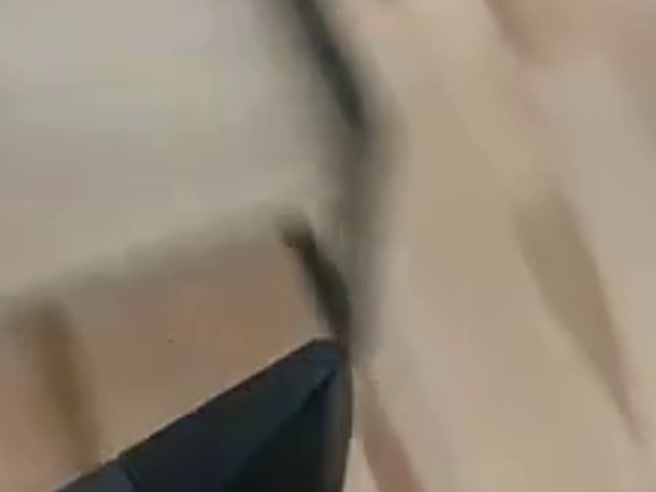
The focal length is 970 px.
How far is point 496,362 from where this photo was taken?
16.07 inches

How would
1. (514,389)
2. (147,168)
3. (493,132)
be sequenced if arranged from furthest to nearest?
1. (493,132)
2. (514,389)
3. (147,168)

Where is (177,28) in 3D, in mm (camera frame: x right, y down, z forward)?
(-43, -64, 295)

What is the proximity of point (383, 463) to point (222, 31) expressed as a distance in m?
0.186

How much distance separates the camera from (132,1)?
299 mm

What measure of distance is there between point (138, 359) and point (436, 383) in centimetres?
12.0

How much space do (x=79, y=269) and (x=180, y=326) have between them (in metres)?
0.157

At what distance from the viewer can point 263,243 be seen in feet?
1.424

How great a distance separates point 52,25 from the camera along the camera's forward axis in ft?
0.967

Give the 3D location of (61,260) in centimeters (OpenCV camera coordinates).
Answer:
(-6.6, 0.4, 26.4)

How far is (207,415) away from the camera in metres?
0.086

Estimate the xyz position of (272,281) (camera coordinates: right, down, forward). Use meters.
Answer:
(-0.022, 0.015, 0.426)

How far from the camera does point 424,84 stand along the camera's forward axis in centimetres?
46.7

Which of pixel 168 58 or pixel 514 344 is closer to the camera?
pixel 168 58

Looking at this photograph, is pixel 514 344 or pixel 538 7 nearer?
pixel 514 344

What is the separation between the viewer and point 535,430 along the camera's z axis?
15.56 inches

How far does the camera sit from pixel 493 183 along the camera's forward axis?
0.444 m

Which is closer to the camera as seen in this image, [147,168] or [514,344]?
[147,168]

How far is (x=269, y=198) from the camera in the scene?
0.272 metres

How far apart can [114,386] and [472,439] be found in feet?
0.472

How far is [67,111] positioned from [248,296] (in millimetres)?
157

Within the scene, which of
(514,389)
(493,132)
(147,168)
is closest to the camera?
(147,168)

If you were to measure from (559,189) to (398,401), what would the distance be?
0.126 metres
